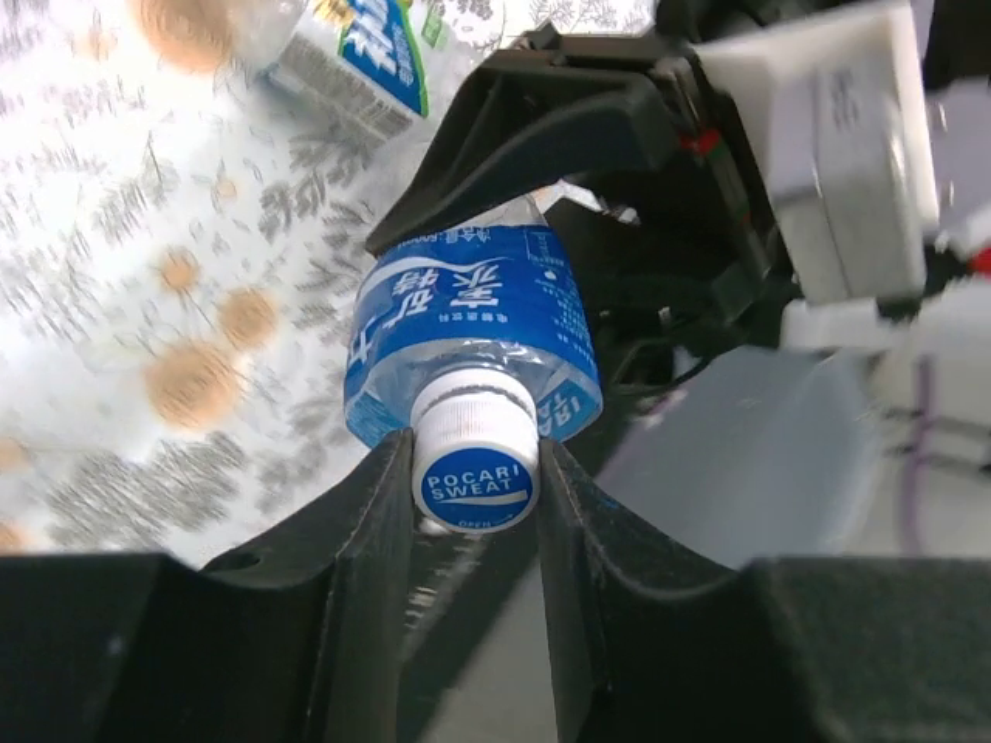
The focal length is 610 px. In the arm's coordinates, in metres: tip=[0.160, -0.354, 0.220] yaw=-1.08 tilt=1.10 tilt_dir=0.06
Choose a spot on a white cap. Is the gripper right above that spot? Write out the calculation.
White cap: pixel (476, 440)
Spot straight below the gripper: (477, 450)
Offset right in the image ≈ -0.011 m
Offset up in the image ≈ 0.003 m
Image right, in the arm's axes = (cos(yaw), sin(yaw)) = (cos(-1.08), sin(-1.08)) = (0.471, -0.882)
Image up, in the arm's axes = (-sin(yaw), cos(yaw)) = (0.882, 0.471)
Move = offset right × image right + offset up × image up = -0.011 × (0.471, -0.882) + 0.003 × (0.882, 0.471) = (-0.003, 0.011) m
Target = tip + move = (0.160, -0.354) + (-0.003, 0.011) = (0.157, -0.343) m
Length of the move = √((-0.003)² + 0.011²) = 0.011 m
Lined up (within 0.02 m)? 0.011 < 0.02, so yes
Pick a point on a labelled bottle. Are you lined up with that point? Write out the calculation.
Labelled bottle: pixel (469, 355)
Spot straight below the gripper: (477, 450)
Offset right in the image ≈ 0.002 m
Offset up in the image ≈ 0.024 m
Image right, in the arm's axes = (cos(yaw), sin(yaw)) = (cos(-1.08), sin(-1.08)) = (0.471, -0.882)
Image up, in the arm's axes = (-sin(yaw), cos(yaw)) = (0.882, 0.471)
Move = offset right × image right + offset up × image up = 0.002 × (0.471, -0.882) + 0.024 × (0.882, 0.471) = (0.022, 0.010) m
Target = tip + move = (0.160, -0.354) + (0.022, 0.010) = (0.182, -0.344) m
Length of the move = √(0.022² + 0.010²) = 0.024 m
Lined up (within 0.02 m)? 0.024 ≥ 0.02, so no
